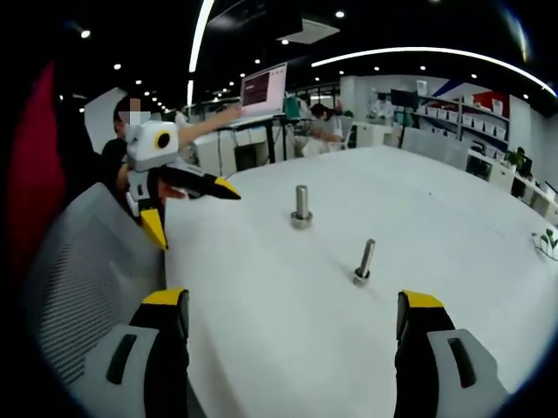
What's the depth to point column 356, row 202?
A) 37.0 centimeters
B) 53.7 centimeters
A

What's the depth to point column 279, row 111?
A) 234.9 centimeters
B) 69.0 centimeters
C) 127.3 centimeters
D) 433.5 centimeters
B

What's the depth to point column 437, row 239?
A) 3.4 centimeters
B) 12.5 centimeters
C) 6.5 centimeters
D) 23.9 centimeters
D

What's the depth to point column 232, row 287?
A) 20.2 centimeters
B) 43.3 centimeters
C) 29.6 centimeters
A

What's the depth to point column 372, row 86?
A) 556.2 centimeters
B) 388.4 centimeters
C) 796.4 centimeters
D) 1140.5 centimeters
B

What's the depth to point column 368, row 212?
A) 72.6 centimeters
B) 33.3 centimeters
B

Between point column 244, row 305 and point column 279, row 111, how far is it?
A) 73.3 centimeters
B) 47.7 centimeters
A

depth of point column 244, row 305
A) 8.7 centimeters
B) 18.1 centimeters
B

